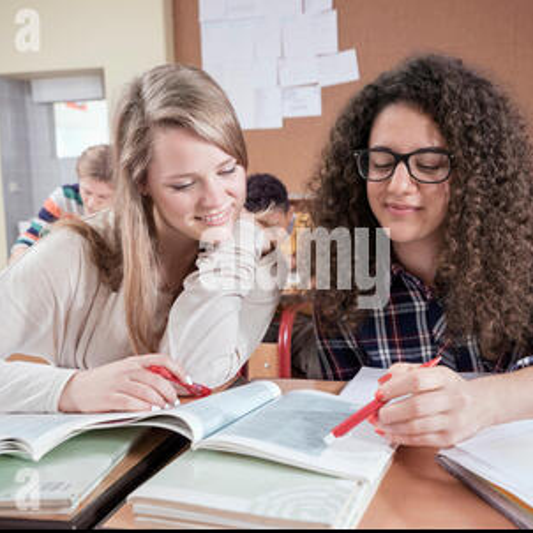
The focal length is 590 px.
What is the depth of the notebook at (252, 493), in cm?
52.3
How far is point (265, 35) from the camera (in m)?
4.043
